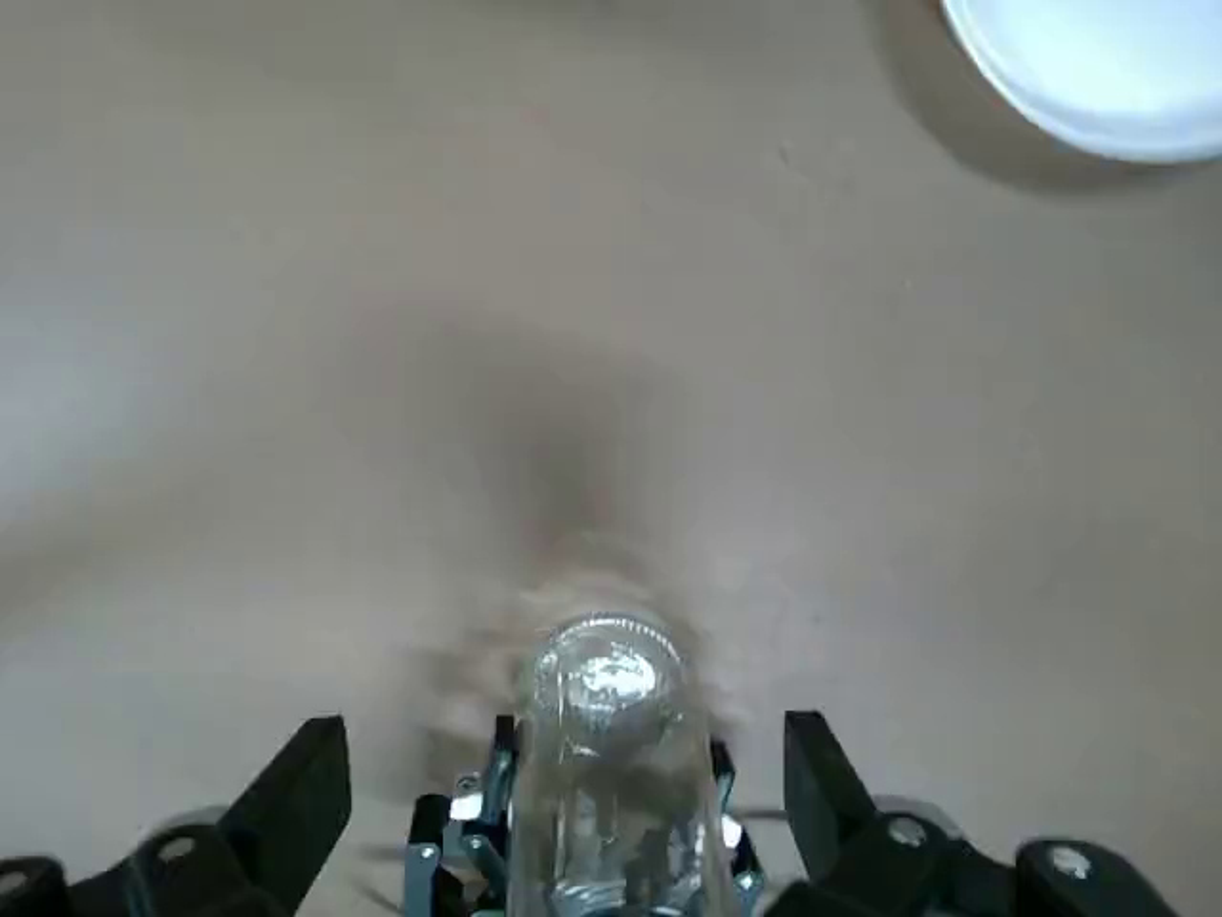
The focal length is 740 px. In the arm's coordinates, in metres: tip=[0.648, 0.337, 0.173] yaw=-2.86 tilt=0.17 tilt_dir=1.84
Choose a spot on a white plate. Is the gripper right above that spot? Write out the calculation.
White plate: at (1108, 67)
Spot straight below the gripper: (595, 477)
Gap right in the picture ≈ 0.187 m
Gap up in the picture ≈ 0.156 m
Picture right, in the arm's axes = (cos(yaw), sin(yaw)) = (cos(-2.86), sin(-2.86)) = (-0.961, -0.278)
Picture up, in the arm's axes = (-sin(yaw), cos(yaw)) = (0.278, -0.961)
Move = gap right × picture right + gap up × picture up = 0.187 × (-0.961, -0.278) + 0.156 × (0.278, -0.961) = (-0.136, -0.202) m
Goal = tip + move = (0.648, 0.337) + (-0.136, -0.202) = (0.512, 0.135) m
Length of the move = √((-0.136)² + (-0.202)²) = 0.244 m
Lined up (within 0.02 m)? 0.244 ≥ 0.02, so no
